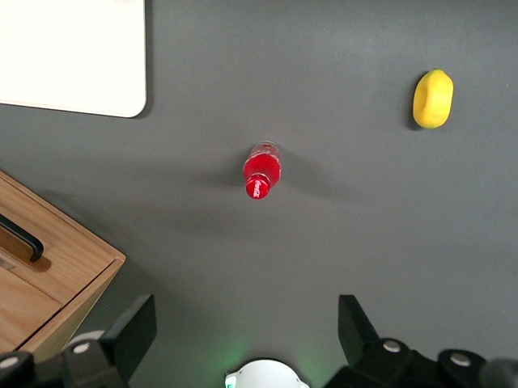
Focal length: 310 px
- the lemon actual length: 0.086 metres
